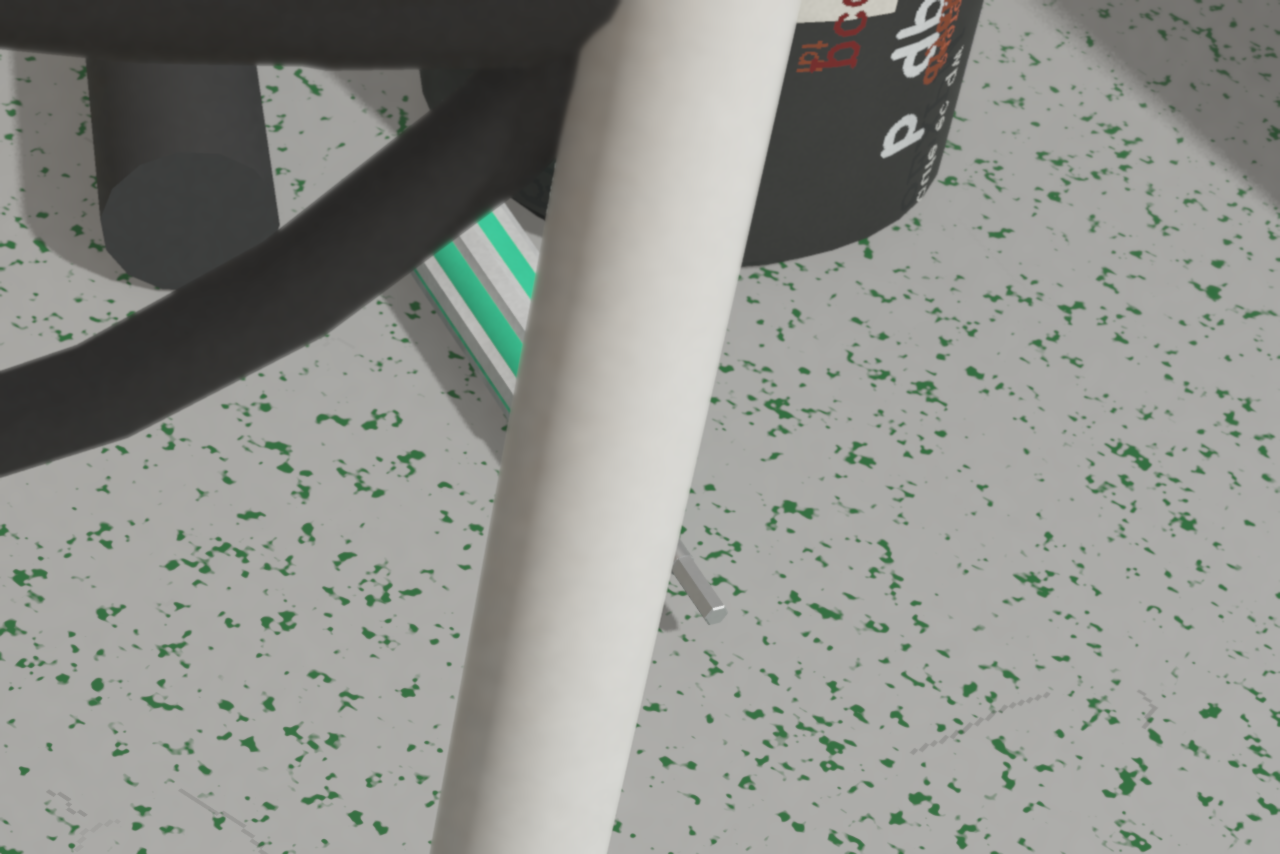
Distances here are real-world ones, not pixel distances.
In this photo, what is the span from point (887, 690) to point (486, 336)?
7.5cm

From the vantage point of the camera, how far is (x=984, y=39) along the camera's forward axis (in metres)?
0.62

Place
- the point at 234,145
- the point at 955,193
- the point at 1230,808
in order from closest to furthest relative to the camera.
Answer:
the point at 1230,808, the point at 234,145, the point at 955,193

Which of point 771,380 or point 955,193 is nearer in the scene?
point 771,380

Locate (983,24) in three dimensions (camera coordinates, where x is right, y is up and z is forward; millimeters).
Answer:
(56, 66, 626)

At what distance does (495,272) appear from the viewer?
0.53 meters

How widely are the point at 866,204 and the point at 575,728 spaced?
12.33 inches

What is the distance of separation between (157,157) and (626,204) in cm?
30.6

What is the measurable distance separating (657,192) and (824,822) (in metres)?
0.27

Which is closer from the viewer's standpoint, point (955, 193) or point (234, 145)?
point (234, 145)

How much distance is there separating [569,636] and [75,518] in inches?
10.38

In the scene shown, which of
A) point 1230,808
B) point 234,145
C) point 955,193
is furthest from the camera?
point 955,193

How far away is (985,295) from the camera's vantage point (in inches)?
22.50

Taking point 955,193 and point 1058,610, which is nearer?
point 1058,610

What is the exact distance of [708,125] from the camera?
22.3cm

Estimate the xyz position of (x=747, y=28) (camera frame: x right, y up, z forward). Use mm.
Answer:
(6, 23, 219)

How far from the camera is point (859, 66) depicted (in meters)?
0.54

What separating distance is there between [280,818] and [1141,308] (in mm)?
172

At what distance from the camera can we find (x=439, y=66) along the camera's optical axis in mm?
231

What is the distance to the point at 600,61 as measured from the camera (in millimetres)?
223

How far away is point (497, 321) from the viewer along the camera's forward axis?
52.7 centimetres

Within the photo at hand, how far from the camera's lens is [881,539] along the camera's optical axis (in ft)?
1.73

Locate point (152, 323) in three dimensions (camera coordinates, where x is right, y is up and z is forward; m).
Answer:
(-0.032, 0.007, 0.256)
